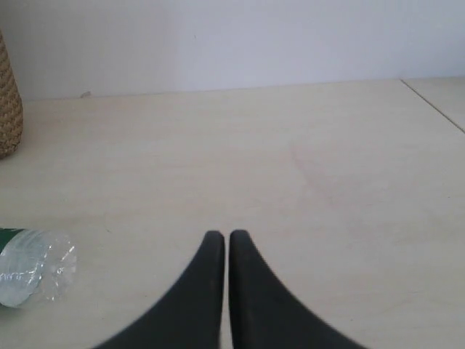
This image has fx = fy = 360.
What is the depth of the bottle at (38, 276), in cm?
35.0
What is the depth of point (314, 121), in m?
0.555
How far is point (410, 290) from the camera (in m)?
0.300
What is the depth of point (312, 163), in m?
0.459
